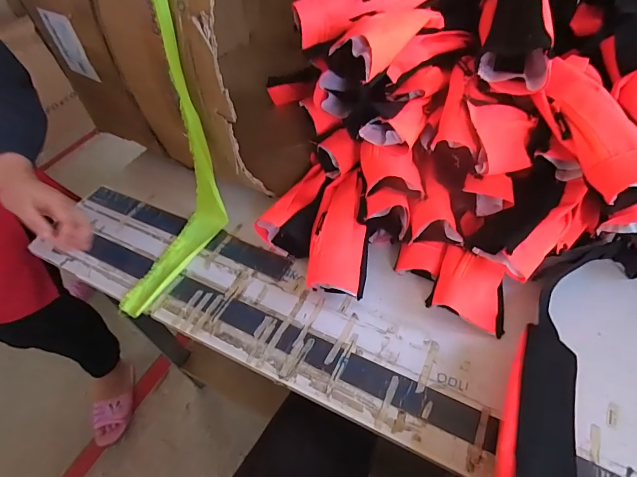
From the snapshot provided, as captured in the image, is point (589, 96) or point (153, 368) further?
point (153, 368)

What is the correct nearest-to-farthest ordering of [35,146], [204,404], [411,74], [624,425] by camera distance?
[624,425]
[411,74]
[35,146]
[204,404]

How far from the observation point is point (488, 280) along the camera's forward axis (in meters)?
0.503

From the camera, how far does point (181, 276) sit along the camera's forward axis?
0.620 meters

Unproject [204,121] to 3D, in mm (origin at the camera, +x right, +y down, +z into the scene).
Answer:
(-158, -163, 542)

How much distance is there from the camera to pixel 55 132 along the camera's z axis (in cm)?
197.8

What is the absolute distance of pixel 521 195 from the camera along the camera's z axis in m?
0.527

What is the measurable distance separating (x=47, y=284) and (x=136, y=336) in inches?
18.87

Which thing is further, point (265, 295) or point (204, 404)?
point (204, 404)

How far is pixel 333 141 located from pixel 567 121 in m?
0.325

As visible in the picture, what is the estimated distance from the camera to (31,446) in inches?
52.99

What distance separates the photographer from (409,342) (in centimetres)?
51.0

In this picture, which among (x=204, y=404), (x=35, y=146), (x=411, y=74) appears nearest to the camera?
(x=411, y=74)

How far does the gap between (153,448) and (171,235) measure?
2.770 ft

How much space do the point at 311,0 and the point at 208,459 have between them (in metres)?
1.135

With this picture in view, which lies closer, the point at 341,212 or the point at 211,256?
the point at 341,212

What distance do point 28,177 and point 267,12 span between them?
2.682 feet

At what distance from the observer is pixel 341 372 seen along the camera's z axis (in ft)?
1.621

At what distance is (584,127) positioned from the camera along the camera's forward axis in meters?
0.424

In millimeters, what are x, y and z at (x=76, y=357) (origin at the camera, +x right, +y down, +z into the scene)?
(-686, 339, 1135)

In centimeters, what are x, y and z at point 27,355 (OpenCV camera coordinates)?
(-100.0, 40.5, 138.2)

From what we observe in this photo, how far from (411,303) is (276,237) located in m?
0.228

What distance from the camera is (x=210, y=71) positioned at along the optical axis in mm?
462
